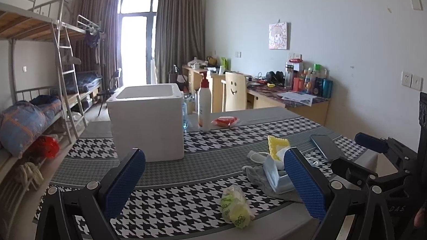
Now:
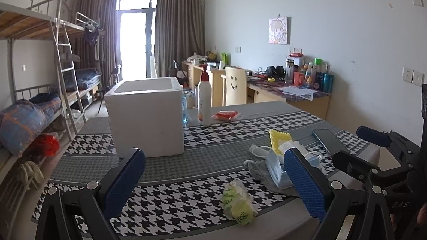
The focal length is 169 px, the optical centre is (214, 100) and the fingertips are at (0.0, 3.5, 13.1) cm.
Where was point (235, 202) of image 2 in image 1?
[233, 206]
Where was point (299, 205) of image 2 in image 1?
[295, 209]
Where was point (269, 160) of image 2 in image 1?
[267, 165]
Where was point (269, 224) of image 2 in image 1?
[266, 227]
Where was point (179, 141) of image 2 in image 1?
[179, 146]
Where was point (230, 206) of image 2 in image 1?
[228, 210]
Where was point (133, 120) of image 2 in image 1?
[134, 125]
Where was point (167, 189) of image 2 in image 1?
[167, 193]
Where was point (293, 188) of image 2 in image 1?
[290, 193]
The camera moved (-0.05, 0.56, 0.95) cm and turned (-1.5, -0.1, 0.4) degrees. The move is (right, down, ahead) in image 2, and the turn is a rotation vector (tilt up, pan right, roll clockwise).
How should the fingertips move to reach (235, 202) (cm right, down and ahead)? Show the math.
Same point in image 1: (233, 206)
Lens distortion: too large to triangulate
Depth ≈ 21.3 cm
Right of the camera ≈ 3.1 cm
Down from the camera ≈ 15.0 cm
From the fingertips = (right, down, depth) - fingertips = (3.1, 15.0, 21.3) - (0.0, 3.5, 13.1) = (3.1, 11.5, 8.2) cm
Would closing now pinch that exact spot? no
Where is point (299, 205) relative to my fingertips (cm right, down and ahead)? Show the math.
Same point in image 1: (295, 209)
Lens distortion: too large to triangulate
Depth ≈ 22.2 cm
Right of the camera ≈ 14.8 cm
Down from the camera ≈ 18.2 cm
From the fingertips = (right, down, depth) - fingertips = (14.8, 18.2, 22.2) - (0.0, 3.5, 13.1) = (14.8, 14.7, 9.1) cm
Would closing now pinch that exact spot? no
